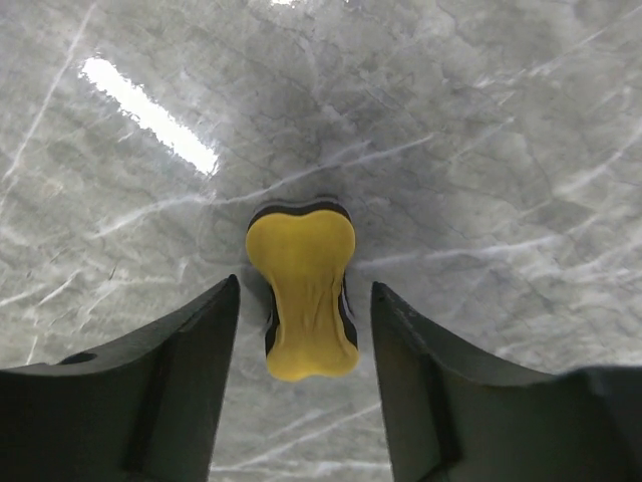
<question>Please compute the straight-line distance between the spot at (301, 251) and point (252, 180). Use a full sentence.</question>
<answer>The segment joining the spot at (301, 251) and point (252, 180) has a length of 33 mm.</answer>
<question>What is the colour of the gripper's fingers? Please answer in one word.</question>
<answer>Black</answer>
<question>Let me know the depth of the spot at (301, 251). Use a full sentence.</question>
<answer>The camera sees the spot at (301, 251) at a depth of 136 mm.</answer>
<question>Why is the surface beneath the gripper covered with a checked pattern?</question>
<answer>The surface is not checked; it has a marbled pattern with pale veins.</answer>
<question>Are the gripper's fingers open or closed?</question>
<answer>Open, with a gap between them</answer>
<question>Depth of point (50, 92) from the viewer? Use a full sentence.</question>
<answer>Along the camera's viewing axis, point (50, 92) is 128 mm out.</answer>
